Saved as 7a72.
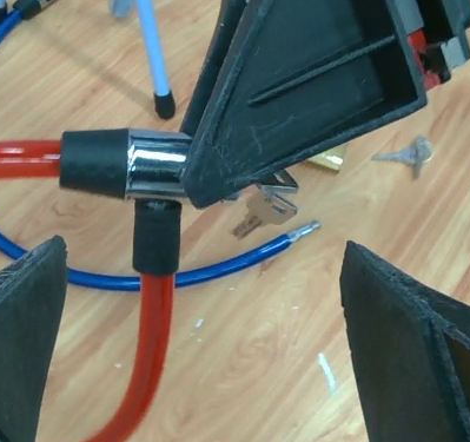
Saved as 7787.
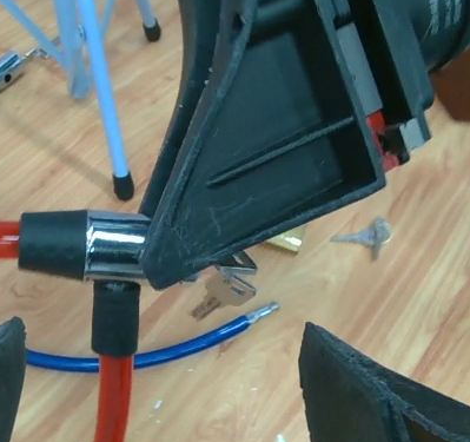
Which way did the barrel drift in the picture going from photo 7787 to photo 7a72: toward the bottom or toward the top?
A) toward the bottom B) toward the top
B) toward the top
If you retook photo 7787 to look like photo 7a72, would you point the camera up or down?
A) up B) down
B) down
